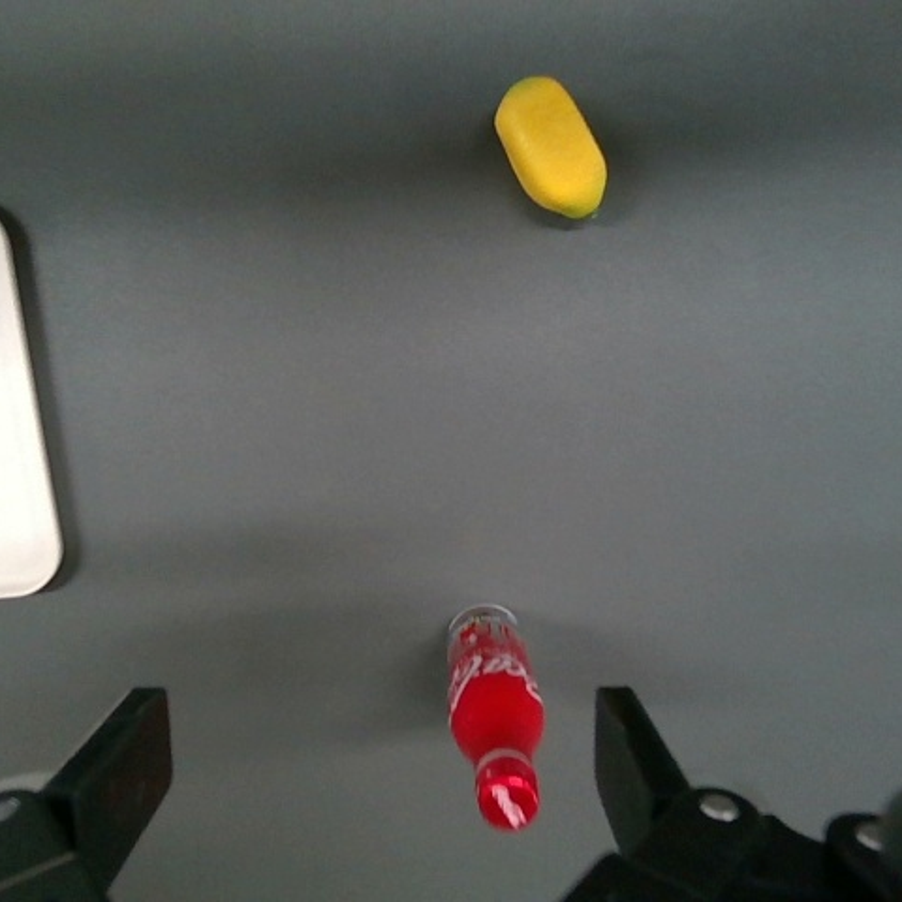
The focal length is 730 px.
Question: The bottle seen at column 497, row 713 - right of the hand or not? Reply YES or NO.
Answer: YES.

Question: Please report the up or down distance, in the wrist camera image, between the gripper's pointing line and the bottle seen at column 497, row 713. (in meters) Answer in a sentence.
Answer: In the gripper's frame, the bottle seen at column 497, row 713 sits relative to its pointing line, up or down, at 0.103 m down.

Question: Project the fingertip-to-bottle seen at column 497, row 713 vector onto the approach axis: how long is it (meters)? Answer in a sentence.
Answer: To be level with the bottle seen at column 497, row 713, the gripper must still advance 0.196 m.

